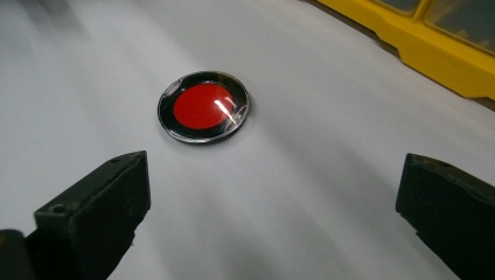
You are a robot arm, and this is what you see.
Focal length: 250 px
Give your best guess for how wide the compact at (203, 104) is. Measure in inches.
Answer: The compact at (203, 104) measures 2.4 in across.
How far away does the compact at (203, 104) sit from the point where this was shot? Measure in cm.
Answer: The compact at (203, 104) has a depth from the camera of 17.1 cm.
